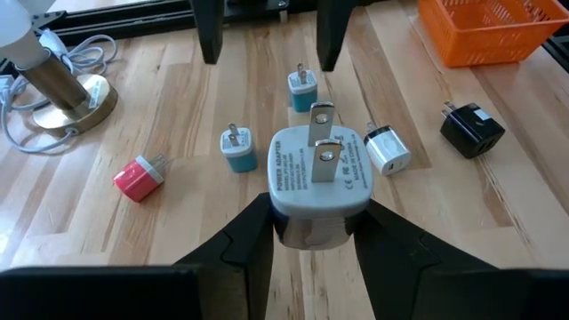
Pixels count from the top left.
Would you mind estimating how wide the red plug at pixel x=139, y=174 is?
1.4 in
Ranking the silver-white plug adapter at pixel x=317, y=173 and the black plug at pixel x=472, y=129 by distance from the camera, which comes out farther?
the black plug
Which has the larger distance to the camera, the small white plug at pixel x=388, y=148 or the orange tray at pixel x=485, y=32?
the orange tray
